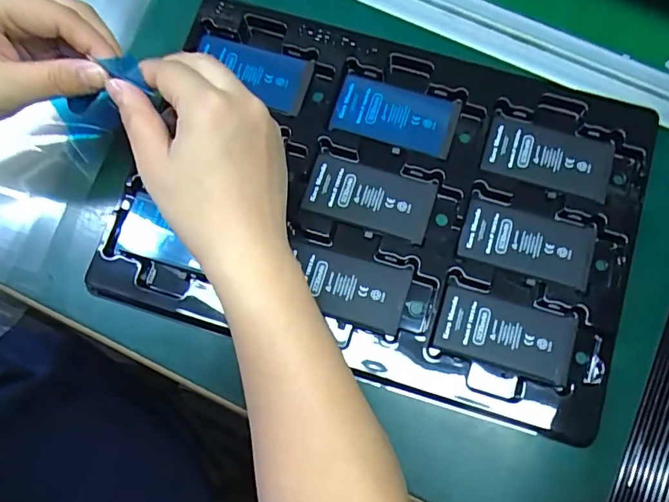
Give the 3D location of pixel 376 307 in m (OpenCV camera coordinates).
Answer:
(0.027, 0.036, 0.315)

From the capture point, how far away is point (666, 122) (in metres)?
0.333

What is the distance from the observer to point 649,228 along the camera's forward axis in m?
0.312

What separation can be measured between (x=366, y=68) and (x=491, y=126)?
98 millimetres

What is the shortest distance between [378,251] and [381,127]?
0.293ft

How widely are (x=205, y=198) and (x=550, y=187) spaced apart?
0.223m

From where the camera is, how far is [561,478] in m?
0.284

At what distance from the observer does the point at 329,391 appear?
0.249m

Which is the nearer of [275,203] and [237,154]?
[237,154]

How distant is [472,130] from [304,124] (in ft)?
0.385

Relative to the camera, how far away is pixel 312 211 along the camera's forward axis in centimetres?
33.4

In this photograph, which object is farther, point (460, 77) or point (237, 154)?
point (460, 77)

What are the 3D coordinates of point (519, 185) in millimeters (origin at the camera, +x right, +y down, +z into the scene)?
(125, -44, 330)

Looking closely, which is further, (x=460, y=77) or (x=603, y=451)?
(x=460, y=77)

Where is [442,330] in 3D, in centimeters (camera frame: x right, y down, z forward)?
(6.8, 5.1, 30.7)

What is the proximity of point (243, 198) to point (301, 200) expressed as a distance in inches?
3.26

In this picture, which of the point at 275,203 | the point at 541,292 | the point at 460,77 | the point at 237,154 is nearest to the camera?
the point at 237,154

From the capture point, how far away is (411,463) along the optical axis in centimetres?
29.3

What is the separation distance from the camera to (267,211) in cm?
26.9

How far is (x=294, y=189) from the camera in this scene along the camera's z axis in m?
0.334

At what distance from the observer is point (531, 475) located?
0.285m

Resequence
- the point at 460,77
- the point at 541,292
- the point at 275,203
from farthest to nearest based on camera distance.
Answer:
1. the point at 460,77
2. the point at 541,292
3. the point at 275,203

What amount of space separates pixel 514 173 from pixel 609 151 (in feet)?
0.217
